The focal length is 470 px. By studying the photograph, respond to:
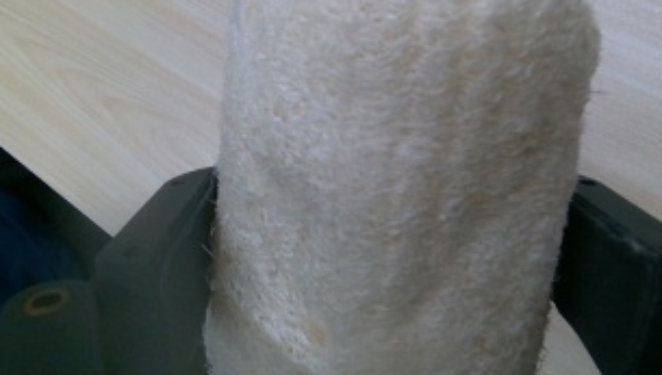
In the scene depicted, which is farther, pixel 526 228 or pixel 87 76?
pixel 87 76

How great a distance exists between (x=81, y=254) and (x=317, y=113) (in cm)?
36.9

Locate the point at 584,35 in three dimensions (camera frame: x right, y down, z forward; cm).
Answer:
(3.5, -2.1, 6.3)

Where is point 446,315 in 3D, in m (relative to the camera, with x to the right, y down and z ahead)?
(0.017, 0.019, 0.070)

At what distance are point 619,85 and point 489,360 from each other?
144 mm

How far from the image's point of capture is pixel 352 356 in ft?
0.235

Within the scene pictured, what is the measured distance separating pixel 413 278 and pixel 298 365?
0.076ft

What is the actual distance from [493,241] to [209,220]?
4.9cm

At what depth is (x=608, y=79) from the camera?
174 millimetres

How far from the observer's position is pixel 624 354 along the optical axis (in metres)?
0.073

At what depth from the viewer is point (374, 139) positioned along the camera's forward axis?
0.062m

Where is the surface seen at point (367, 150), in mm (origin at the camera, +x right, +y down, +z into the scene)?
(5, -5, 62)

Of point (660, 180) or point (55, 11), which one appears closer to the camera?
point (660, 180)

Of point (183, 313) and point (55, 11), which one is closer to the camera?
point (183, 313)

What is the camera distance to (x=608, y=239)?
0.243ft

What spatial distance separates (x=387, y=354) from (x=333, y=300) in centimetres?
1.2

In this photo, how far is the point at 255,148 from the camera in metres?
0.070

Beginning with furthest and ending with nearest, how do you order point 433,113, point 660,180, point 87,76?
point 87,76, point 660,180, point 433,113

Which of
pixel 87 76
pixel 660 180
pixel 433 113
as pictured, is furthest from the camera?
pixel 87 76

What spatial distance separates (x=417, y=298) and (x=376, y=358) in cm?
1.1

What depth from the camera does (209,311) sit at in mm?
86

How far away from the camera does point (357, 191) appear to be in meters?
0.064

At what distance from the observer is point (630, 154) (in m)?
0.175
